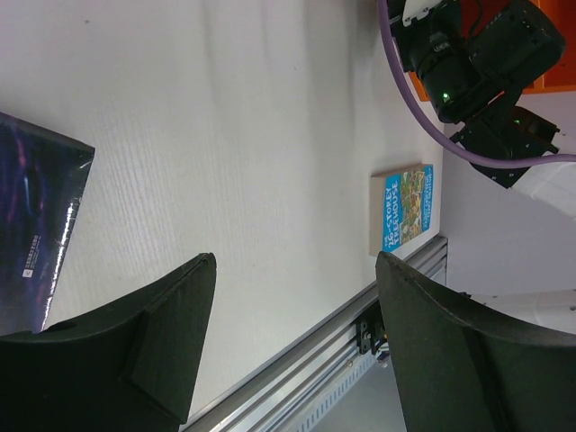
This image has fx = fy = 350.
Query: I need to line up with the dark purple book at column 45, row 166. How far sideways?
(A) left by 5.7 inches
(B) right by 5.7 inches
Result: A
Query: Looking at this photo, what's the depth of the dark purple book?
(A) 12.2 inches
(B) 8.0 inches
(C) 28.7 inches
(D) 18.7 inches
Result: B
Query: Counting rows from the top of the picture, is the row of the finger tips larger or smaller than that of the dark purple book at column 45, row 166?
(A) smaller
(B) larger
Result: B
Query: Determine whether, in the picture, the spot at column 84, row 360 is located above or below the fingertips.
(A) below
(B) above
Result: A
